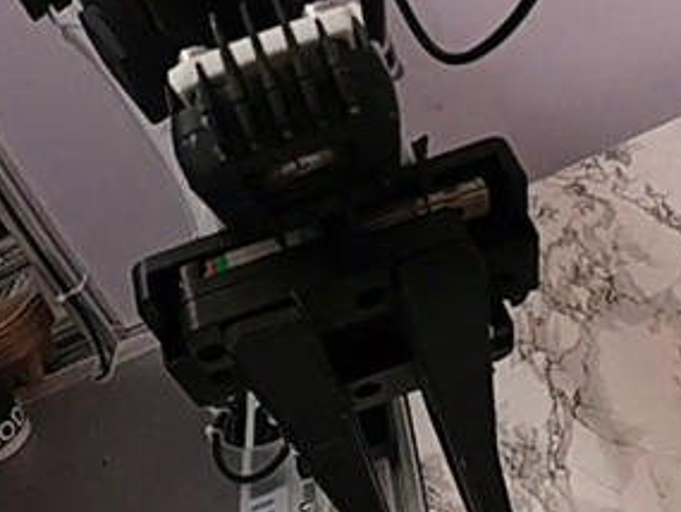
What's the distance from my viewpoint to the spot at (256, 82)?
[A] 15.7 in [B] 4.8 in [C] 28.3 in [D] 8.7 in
[B]
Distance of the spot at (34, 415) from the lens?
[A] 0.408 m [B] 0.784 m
[B]
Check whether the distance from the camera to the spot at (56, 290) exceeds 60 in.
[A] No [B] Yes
[A]
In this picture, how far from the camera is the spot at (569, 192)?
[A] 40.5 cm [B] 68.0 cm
[B]
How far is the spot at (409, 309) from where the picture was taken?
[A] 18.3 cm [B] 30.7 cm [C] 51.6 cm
[A]
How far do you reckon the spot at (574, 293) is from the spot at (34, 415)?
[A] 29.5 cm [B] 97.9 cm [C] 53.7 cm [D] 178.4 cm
[C]
